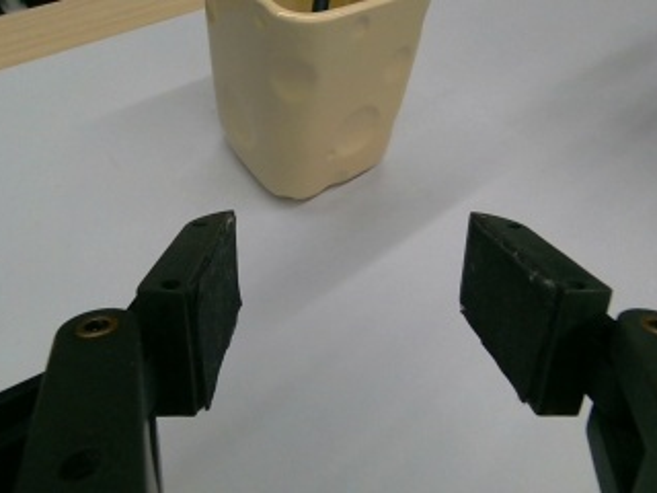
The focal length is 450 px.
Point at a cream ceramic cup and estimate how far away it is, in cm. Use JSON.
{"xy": [311, 66], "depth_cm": 17.2}
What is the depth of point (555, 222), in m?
0.260
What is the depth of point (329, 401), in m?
0.190
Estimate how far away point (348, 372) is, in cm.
19.8
